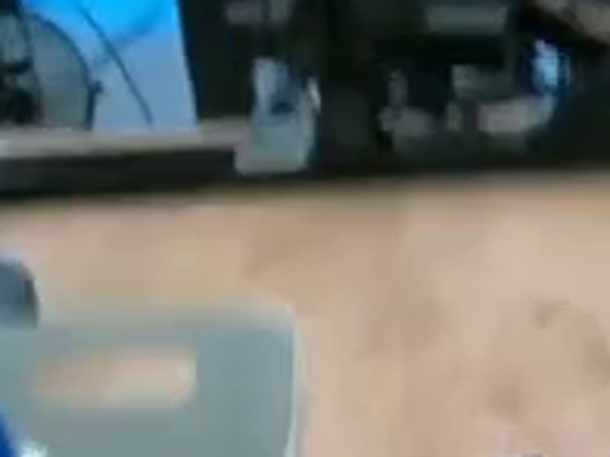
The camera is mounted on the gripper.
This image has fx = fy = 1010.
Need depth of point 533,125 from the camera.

75.3 centimeters

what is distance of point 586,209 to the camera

64.9 centimeters

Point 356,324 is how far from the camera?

52.9 centimeters

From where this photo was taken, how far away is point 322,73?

72.2 centimeters

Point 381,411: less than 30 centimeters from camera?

nope

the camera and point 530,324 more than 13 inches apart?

yep

